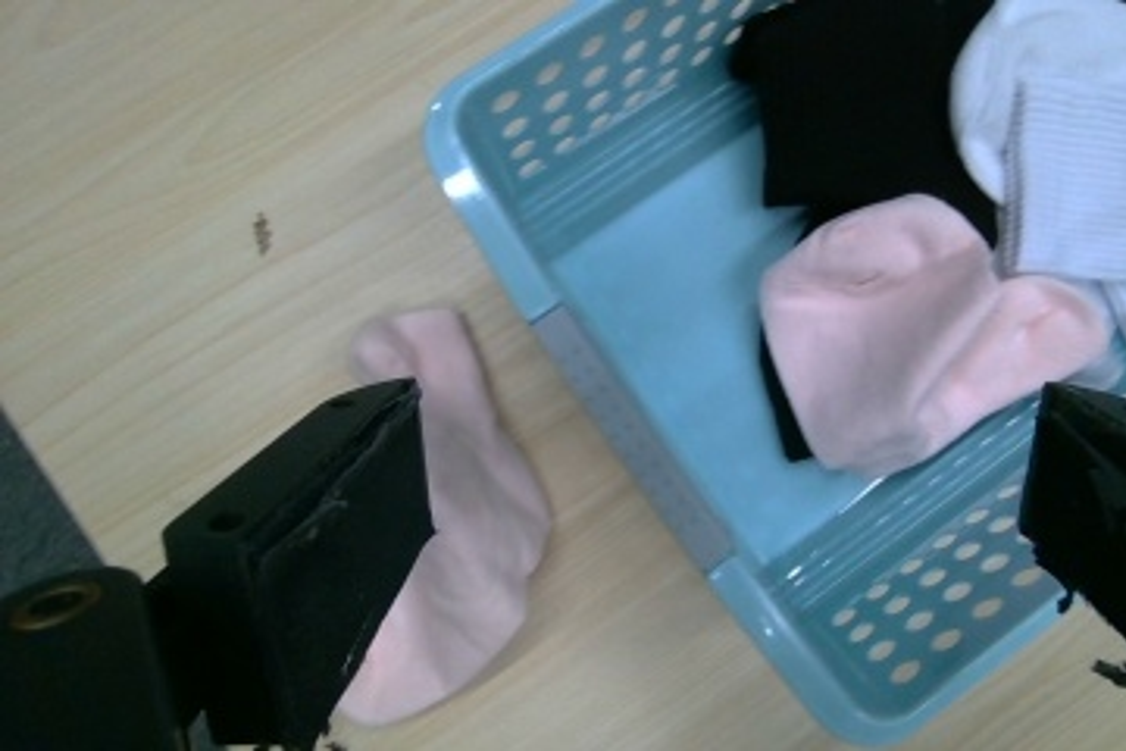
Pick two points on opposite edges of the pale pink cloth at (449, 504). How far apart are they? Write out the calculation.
True span: about 14.2 cm
Edge pixels: (442, 698), (456, 314)
Span in pixels = sqrt((456 - 442)^2 + (698 - 314)^2) = 384 px
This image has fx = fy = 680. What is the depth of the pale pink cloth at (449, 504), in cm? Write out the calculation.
Depth = focal length * true span / span in pixels = 680 * 14.2 / 384 = 25.1 cm
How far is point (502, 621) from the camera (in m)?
0.250
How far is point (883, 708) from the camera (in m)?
0.181
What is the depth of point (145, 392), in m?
0.249
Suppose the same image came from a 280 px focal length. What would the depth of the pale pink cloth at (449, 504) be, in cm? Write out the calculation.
Depth = focal length * true span / span in pixels = 280 * 14.2 / 384 = 10.4 cm
